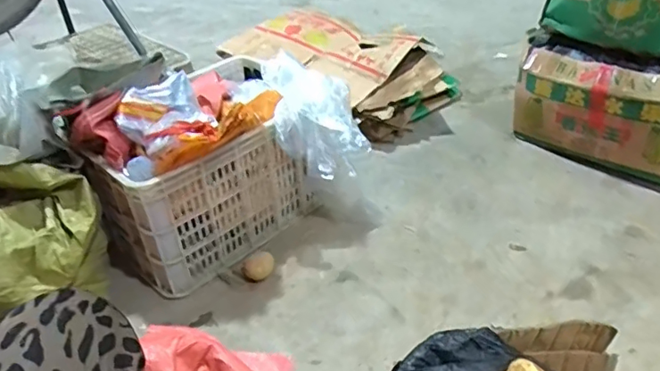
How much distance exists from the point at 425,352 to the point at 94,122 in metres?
0.732

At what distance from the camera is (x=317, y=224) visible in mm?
1362

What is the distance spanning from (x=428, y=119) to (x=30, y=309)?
1.302 metres

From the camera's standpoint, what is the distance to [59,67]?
1333 mm

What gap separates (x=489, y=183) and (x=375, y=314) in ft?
1.956

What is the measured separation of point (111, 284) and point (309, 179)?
1.608 feet

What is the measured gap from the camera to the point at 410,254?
1186mm

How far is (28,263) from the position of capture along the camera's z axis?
3.310ft

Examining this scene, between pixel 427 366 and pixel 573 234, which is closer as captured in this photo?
pixel 427 366

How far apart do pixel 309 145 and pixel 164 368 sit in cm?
56.5

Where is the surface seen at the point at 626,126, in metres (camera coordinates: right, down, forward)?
(0.703, -0.141, 1.300)

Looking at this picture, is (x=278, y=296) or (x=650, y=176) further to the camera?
(x=650, y=176)

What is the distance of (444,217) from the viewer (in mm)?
1272

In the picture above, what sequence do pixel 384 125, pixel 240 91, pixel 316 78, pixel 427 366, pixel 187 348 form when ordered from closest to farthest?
pixel 427 366
pixel 187 348
pixel 316 78
pixel 240 91
pixel 384 125

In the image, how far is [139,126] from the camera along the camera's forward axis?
1.047m

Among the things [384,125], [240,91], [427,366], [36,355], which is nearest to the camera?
[36,355]

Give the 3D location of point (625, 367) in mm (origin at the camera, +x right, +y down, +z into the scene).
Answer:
(514, 317, 953)

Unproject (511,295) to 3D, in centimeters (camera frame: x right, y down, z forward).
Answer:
(36.1, 21.9, 108.9)

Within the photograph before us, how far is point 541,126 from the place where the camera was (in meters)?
1.490

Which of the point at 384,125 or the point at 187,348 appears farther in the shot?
the point at 384,125

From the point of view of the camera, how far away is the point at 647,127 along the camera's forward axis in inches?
50.30

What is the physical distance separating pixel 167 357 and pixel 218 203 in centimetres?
37.3

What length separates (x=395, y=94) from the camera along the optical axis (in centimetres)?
152.1
